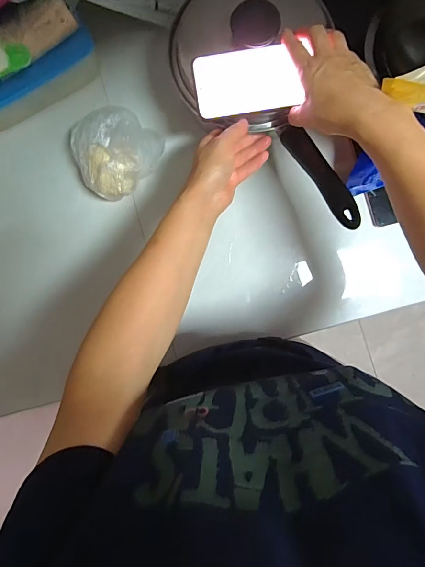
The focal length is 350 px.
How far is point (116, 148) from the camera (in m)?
0.465
